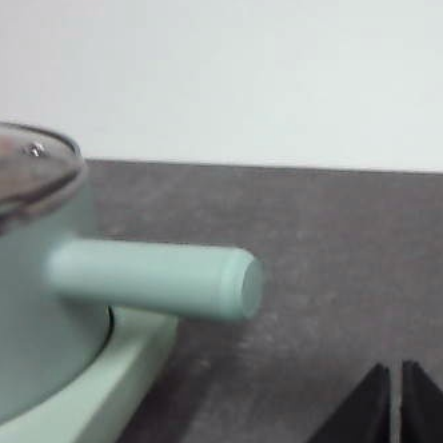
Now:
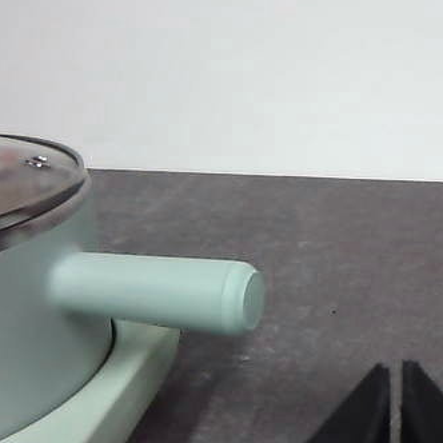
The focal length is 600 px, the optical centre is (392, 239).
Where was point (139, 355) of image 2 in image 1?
[137, 343]
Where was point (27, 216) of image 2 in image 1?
[23, 203]
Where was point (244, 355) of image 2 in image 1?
[243, 343]
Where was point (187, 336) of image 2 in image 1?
[185, 324]
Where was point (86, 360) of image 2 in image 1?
[82, 348]
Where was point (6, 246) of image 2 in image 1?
[2, 232]
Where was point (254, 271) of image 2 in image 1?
[252, 259]
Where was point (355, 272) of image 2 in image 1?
[354, 262]
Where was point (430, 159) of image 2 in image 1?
[429, 149]
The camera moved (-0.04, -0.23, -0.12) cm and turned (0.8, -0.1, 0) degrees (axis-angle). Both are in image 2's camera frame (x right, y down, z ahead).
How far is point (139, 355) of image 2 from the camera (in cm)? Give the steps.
In image 1: (137, 343)
Lens distortion: small
With the camera's turn undone = (137, 343) rotated by (-0.8, 0.1, 0) degrees = (138, 352)
Parallax in y = 352 - 355 = -3 px, too small to triangulate
Depth ≈ 30.3 cm
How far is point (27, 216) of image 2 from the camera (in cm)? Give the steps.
In image 1: (23, 203)
Lens distortion: small
With the camera's turn undone = (23, 203) rotated by (-0.8, 0.1, 0) degrees = (25, 211)
Parallax in y = 211 - 216 = -5 px, too small to triangulate
Depth ≈ 23.8 cm
